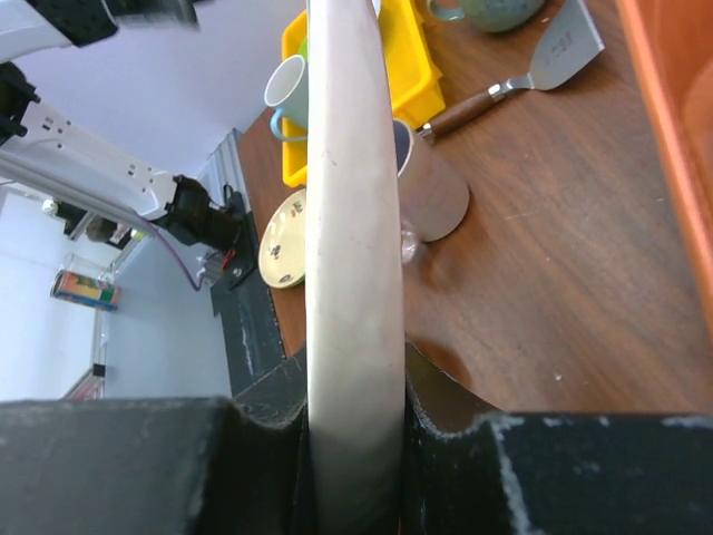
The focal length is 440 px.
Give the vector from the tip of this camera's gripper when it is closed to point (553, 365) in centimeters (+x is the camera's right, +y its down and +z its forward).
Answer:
(15.8, 5.8, 21.5)

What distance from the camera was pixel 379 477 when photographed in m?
0.078

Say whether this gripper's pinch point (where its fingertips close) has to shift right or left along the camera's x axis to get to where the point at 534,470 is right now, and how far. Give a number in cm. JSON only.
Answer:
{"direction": "right", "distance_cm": 1.8}

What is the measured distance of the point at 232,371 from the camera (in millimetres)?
637

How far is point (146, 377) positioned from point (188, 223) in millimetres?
333

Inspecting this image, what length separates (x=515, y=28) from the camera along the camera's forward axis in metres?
0.512

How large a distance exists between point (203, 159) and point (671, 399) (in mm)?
929

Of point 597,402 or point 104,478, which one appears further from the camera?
point 597,402

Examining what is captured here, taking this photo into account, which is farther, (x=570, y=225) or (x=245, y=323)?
(x=245, y=323)

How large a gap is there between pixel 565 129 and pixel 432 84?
0.156 meters

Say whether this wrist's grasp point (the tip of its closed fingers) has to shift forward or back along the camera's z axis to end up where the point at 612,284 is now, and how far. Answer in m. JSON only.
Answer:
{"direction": "forward", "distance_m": 0.205}

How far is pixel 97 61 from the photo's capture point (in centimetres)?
75.4

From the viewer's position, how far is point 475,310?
0.427 meters

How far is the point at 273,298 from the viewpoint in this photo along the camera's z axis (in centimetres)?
64.3

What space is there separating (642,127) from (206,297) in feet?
2.181

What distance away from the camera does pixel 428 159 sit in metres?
0.409

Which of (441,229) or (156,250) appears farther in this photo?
(156,250)

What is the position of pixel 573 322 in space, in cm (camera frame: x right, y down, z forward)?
(17.4, 4.0, 36.5)

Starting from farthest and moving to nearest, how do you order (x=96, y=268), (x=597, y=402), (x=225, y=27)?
(x=96, y=268)
(x=225, y=27)
(x=597, y=402)

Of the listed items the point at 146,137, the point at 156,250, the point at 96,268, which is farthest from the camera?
the point at 96,268

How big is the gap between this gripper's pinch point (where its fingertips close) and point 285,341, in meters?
0.460

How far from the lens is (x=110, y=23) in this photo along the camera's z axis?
33.3cm

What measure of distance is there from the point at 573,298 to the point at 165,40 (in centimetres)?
78.4

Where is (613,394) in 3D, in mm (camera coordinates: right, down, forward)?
(188, 91, 329)

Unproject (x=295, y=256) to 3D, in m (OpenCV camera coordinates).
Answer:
(-0.100, -0.025, 0.627)

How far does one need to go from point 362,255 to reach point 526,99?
473 mm

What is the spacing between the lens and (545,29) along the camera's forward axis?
1.587 ft
